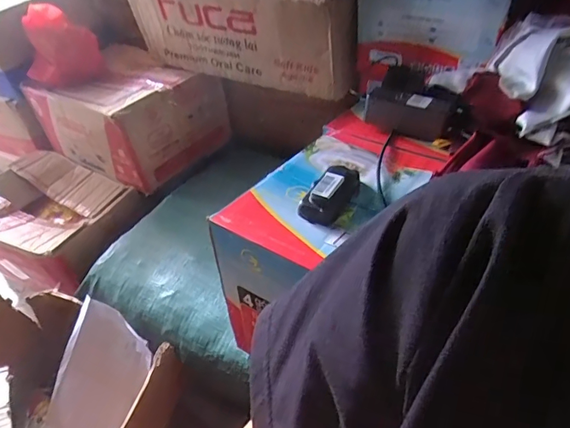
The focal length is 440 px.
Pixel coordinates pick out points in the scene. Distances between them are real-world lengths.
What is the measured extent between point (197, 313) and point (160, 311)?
83 millimetres

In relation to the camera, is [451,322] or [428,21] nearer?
[451,322]

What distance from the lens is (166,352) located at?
31.15 inches

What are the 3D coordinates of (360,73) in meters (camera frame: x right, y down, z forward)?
(0.176, -0.326, 1.018)

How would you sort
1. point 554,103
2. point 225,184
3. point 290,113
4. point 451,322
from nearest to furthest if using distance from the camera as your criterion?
point 451,322 < point 554,103 < point 225,184 < point 290,113

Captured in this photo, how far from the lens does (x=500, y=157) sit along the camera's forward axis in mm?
593

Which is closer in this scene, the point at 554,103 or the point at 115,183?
the point at 554,103

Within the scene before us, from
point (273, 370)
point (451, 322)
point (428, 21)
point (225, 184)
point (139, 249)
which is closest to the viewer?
point (451, 322)

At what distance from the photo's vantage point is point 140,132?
3.700ft

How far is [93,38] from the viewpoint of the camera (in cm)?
127.2

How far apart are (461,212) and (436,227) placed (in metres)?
0.01

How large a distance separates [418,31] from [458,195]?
0.82 m

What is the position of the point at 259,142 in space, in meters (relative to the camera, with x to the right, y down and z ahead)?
(-0.081, -0.225, 1.373)

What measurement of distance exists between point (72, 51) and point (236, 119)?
0.50 metres

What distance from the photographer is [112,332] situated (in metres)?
0.87

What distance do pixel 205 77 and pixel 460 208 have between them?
1.12 m

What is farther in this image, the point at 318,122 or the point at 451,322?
the point at 318,122

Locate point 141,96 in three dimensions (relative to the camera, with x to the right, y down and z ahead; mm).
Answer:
(-370, -302, 1130)

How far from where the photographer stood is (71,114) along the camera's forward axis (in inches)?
46.46

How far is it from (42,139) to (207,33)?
667 millimetres

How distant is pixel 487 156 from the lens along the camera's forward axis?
23.41 inches

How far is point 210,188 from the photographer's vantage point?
109.2cm

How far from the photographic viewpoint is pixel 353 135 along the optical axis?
27.96 inches
